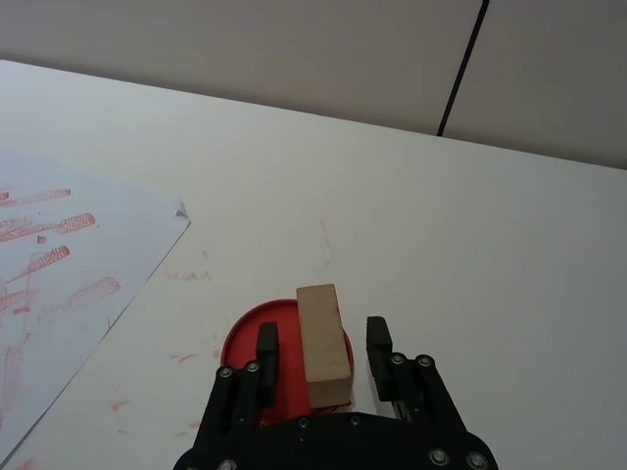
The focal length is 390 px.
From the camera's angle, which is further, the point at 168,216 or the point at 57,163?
the point at 57,163

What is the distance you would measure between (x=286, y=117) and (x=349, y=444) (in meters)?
0.277

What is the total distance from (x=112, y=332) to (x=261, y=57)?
244 millimetres

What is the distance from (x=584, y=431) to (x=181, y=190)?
0.870ft

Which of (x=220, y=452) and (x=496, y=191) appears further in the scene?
(x=496, y=191)

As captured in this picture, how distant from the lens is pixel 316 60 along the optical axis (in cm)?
31.1

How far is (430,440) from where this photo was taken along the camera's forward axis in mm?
103

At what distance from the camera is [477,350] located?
7.95 inches

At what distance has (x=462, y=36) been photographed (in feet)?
0.870

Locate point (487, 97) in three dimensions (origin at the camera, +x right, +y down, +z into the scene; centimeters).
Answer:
(13.3, -10.5, 29.2)

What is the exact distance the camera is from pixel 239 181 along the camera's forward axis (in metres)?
0.276

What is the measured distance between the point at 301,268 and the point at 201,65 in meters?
0.229

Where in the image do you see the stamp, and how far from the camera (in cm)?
(323, 337), 16.1 cm

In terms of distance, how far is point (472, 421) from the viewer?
0.177 metres

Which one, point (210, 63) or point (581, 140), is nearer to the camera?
point (581, 140)

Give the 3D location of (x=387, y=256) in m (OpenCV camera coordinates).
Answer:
(0.046, 0.013, 0.239)

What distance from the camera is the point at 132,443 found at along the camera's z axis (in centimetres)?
16.7

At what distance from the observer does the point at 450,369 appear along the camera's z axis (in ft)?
0.638
